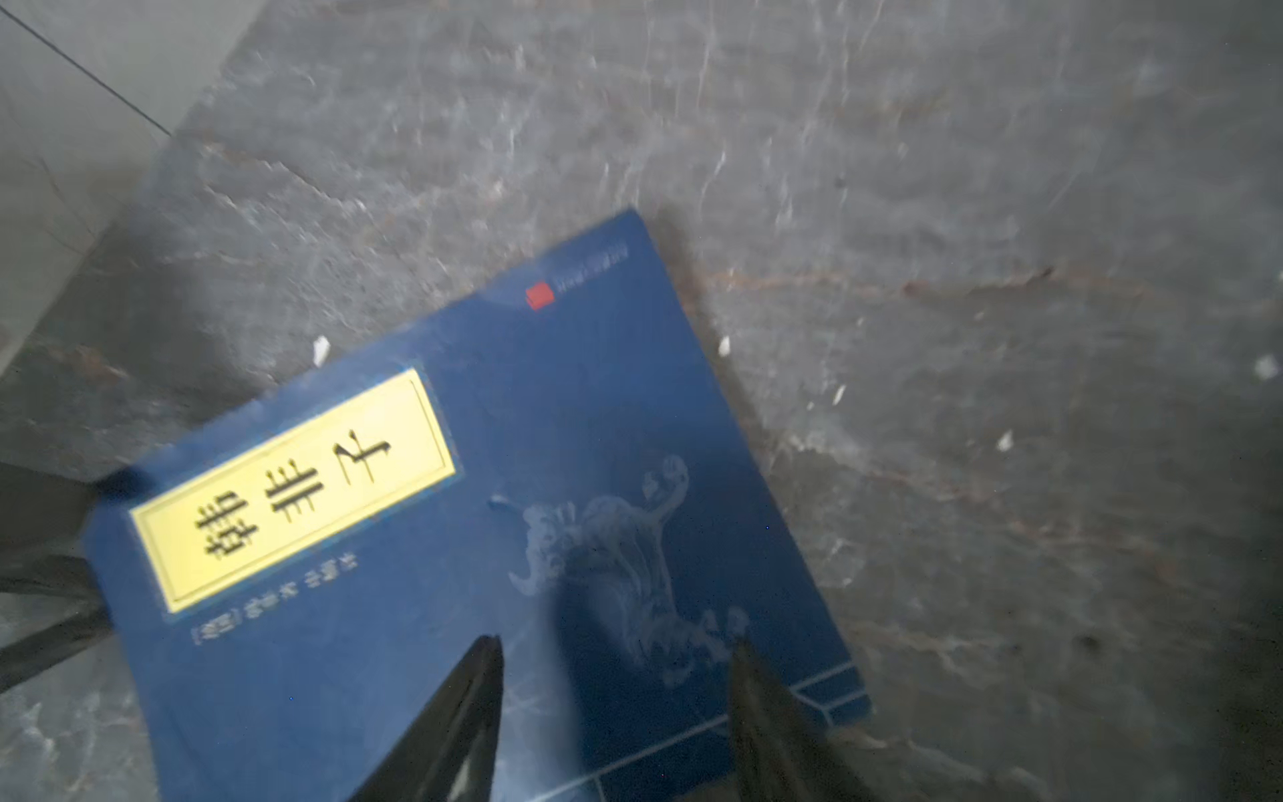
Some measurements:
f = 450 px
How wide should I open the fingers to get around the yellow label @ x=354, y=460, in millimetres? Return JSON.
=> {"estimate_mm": 33}
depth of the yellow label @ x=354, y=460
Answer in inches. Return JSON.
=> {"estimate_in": 5.1}
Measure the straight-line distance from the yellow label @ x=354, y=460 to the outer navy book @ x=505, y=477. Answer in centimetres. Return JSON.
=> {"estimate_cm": 4.6}
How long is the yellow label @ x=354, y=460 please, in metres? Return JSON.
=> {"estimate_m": 0.095}
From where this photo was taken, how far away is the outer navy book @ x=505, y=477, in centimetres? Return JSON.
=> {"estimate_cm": 12.1}
